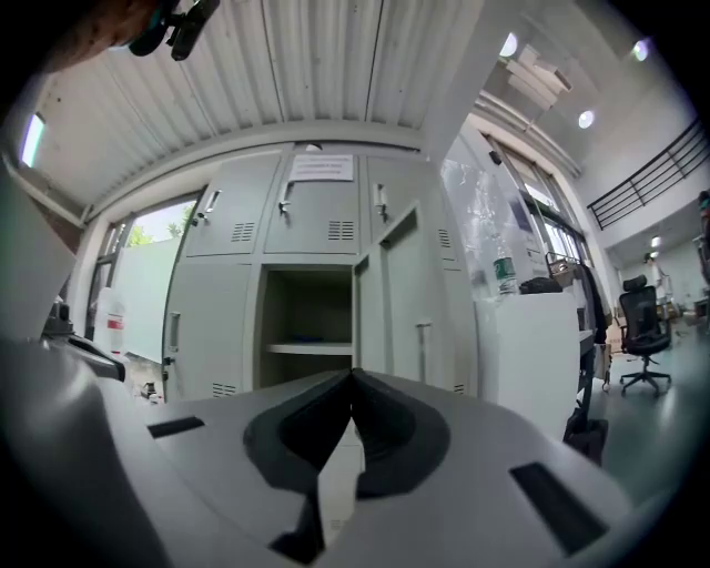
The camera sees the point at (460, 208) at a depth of 20.3 inches.
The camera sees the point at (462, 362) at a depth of 14.7 inches.
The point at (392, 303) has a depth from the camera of 10.4 inches.
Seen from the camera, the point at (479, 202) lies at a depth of 21.5 inches.
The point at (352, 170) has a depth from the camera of 20.0 inches.
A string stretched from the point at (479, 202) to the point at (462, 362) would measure 24.2 inches.
